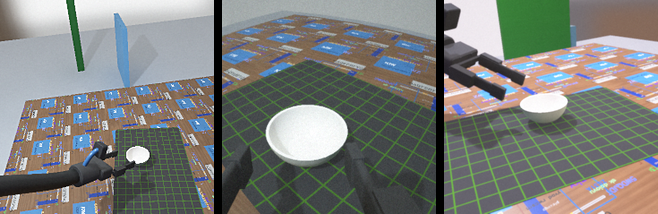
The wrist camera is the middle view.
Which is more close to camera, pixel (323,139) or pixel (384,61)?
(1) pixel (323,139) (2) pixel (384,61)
(1) pixel (323,139)
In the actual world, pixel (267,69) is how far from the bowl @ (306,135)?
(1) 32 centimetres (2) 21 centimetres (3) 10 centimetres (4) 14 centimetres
(2) 21 centimetres
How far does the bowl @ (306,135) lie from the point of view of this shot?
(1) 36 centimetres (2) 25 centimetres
(2) 25 centimetres
